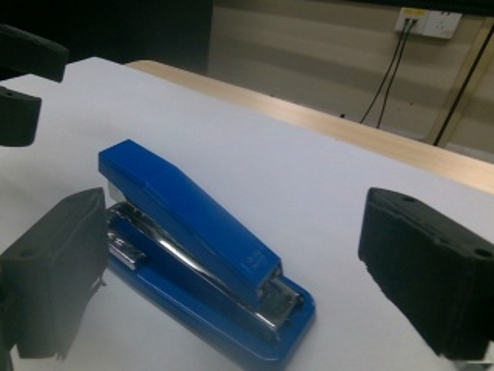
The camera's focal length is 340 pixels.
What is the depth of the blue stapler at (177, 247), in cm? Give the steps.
Actual size ≈ 12.7 cm
Edges: (111, 189), (294, 350)
Apparent size = √((294 − 111)² + (350 − 189)²) = 244 px
Distance from the camera = focal length × actual size / apparent size = 340 × 12.7 / 244 = 17.7 cm
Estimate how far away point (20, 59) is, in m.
0.210
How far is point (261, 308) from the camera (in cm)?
15.2
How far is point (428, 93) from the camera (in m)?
1.165
